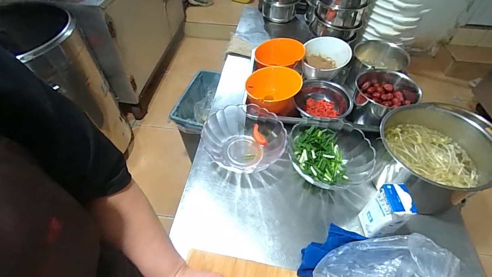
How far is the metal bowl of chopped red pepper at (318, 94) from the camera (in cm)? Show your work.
Edge pixels: (293, 100), (352, 101)
Actual size ≈ 16.4 cm
Size in the image = √((352 − 293)² + (101 − 100)²) = 59 px
Focal length ≈ 250 px
Distance from the camera = focal length × actual size / size in the image = 250 × 16.4 / 59 = 69.5 cm
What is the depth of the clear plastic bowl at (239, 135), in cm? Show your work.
Edge pixels: (201, 138), (286, 138)
Actual size ≈ 20.8 cm
Size in the image = 286 − 201 = 85 px
Distance from the camera = focal length × actual size / size in the image = 250 × 20.8 / 85 = 61.2 cm
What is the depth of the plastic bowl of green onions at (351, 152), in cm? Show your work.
Edge pixels: (288, 153), (375, 153)
Actual size ≈ 20.6 cm
Size in the image = 375 − 288 = 87 px
Distance from the camera = focal length × actual size / size in the image = 250 × 20.6 / 87 = 59.2 cm
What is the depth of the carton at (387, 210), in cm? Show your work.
Edge pixels: (363, 232), (407, 192)
Actual size ≈ 11.2 cm
Size in the image = √((407 − 363)² + (232 − 192)²) = 59 px
Distance from the camera = focal length × actual size / size in the image = 250 × 11.2 / 59 = 47.5 cm
